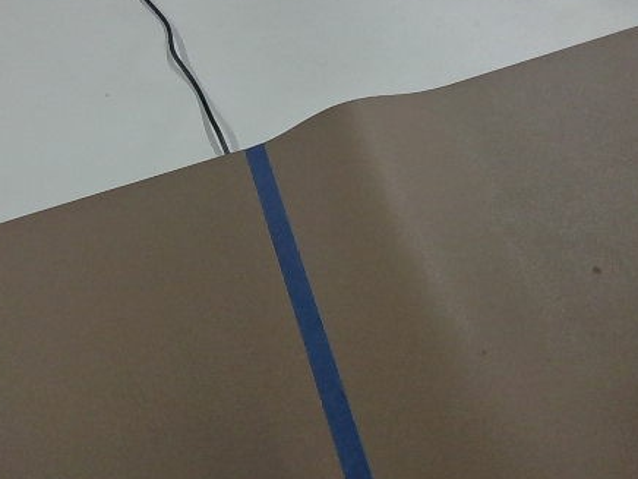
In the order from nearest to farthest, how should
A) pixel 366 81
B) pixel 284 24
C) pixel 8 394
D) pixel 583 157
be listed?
pixel 8 394
pixel 583 157
pixel 366 81
pixel 284 24

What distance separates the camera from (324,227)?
312 mm

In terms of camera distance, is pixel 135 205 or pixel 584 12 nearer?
pixel 135 205

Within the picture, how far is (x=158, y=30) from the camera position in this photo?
1.766ft

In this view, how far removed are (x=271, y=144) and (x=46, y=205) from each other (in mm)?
213

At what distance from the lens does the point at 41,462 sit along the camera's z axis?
10.97 inches

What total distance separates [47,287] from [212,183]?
9.1cm

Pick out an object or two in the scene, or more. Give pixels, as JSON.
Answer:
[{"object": "black cable", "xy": [170, 38]}]

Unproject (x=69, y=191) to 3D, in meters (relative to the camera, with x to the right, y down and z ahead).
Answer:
(-0.175, -0.034, 0.472)

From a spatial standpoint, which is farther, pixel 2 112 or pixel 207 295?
pixel 2 112

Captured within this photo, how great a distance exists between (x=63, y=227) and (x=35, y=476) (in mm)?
115

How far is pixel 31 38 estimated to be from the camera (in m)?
0.549

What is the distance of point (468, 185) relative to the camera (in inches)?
12.42

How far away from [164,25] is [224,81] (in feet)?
0.275

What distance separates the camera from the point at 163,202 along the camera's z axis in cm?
33.0

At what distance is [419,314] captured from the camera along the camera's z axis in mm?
288

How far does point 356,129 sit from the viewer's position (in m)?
0.333

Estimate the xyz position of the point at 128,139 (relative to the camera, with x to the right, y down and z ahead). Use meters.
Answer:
(-0.138, -0.072, 0.488)
